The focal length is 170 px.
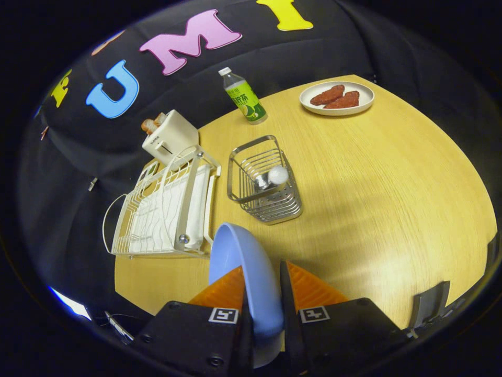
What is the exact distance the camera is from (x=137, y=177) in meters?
0.925

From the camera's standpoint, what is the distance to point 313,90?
1.329 ft

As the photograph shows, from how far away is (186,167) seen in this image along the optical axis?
50.8cm

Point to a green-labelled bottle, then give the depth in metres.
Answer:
[244,96], 0.380 metres

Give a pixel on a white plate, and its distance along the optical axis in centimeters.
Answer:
(337,98), 34.5 centimeters

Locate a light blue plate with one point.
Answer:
[244,257]

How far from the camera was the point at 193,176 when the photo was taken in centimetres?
31.1

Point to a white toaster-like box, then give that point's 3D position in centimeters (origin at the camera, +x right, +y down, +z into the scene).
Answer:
(170, 136), at (-23.6, -17.1, 43.9)

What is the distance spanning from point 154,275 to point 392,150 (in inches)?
23.80

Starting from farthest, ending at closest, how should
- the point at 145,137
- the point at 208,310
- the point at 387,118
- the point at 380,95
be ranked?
the point at 145,137, the point at 380,95, the point at 387,118, the point at 208,310

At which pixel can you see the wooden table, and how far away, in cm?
(375, 199), 19.2 cm

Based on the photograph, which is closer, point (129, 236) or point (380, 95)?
point (380, 95)

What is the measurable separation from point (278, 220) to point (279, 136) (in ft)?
0.784

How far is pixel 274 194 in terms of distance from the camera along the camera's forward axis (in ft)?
0.706

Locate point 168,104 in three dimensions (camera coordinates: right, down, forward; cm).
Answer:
(-36.6, -41.3, 59.0)

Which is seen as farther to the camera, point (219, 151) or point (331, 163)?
point (219, 151)

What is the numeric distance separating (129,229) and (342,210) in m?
0.719

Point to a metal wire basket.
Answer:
[264,181]

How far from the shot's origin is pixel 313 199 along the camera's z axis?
246 mm

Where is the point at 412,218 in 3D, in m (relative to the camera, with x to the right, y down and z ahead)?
(0.209, 0.043, 0.145)

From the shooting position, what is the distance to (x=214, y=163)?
41.0 centimetres

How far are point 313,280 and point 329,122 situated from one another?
358 mm

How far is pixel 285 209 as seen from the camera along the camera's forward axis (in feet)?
0.757
